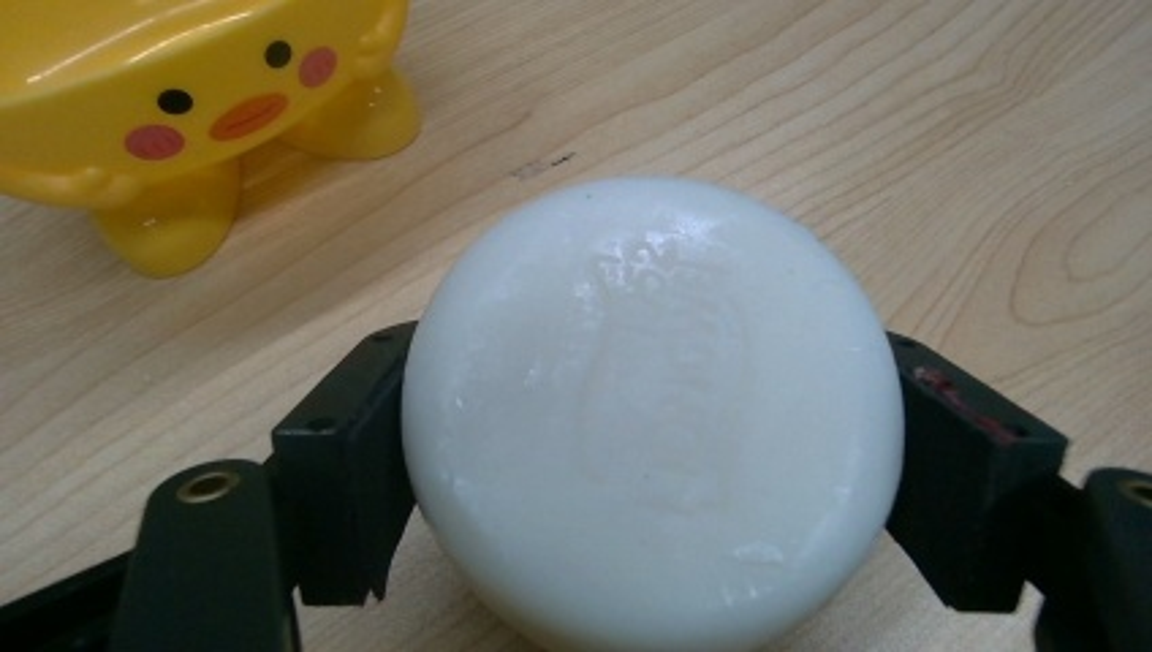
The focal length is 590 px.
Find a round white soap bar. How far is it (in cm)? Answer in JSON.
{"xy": [653, 425], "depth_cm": 6.9}
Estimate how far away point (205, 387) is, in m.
0.136
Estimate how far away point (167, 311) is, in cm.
14.5
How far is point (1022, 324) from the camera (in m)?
0.144
